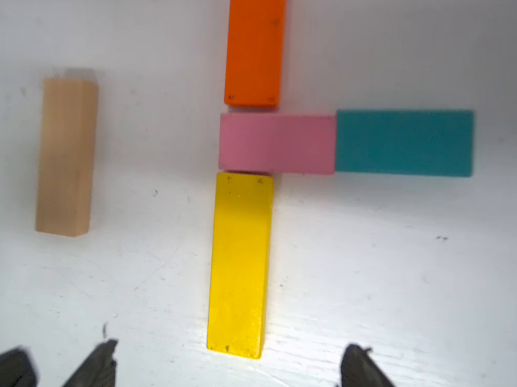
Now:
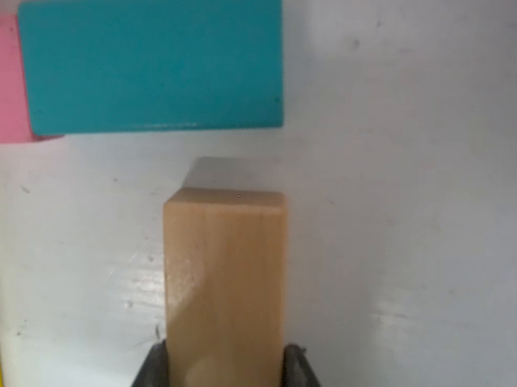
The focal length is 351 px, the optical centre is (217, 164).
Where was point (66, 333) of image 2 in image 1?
[312, 287]
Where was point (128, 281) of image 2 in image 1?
[356, 259]
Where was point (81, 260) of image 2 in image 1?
[329, 244]
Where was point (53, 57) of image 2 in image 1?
[352, 136]
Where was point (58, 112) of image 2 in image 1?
[348, 162]
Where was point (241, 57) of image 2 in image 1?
[451, 146]
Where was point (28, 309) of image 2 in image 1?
[290, 271]
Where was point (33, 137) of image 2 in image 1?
[330, 173]
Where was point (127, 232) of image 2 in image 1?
[360, 230]
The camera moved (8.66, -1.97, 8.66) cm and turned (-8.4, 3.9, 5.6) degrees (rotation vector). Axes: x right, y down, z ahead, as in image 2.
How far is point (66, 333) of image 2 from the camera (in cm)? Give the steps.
Same point in image 1: (312, 287)
Lens distortion: small, but non-square pixels can throw off triangulation
Depth by eye ≈ 10.6 cm
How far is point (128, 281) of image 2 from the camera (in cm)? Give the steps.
Same point in image 1: (356, 259)
Lens distortion: small, but non-square pixels can throw off triangulation
Depth by eye ≈ 10.0 cm
